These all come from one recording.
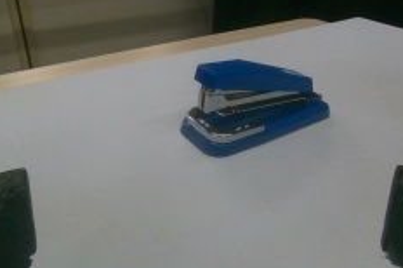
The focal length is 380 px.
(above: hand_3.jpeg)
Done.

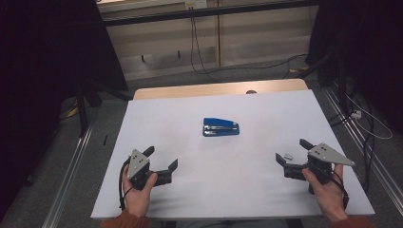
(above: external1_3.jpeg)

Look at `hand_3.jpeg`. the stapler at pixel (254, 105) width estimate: 0.07 m
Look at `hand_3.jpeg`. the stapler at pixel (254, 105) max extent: 0.11 m
